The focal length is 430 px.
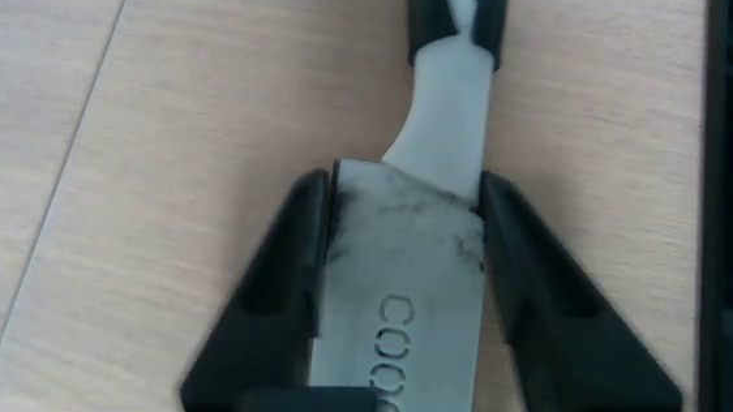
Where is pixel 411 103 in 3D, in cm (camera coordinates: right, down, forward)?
(1.3, -2.9, 12.2)

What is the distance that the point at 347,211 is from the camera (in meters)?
0.12

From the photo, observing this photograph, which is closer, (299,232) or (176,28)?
(299,232)

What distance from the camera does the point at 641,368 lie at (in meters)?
0.07

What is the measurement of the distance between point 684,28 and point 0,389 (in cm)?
22.5

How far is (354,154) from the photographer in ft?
0.42

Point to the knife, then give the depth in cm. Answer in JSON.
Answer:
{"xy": [433, 108], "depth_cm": 11.8}

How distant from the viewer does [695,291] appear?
11.7 centimetres

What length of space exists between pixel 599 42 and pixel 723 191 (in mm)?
56

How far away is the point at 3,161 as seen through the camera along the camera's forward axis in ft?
0.43

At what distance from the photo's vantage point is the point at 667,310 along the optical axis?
117 mm

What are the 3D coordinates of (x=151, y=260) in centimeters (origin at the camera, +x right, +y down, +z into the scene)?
(-6.2, 1.6, 12.5)

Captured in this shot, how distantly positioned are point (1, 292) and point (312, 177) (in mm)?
97

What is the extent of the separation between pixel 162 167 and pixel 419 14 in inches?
3.45

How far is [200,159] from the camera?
0.13 meters

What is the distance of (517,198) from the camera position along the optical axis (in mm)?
108
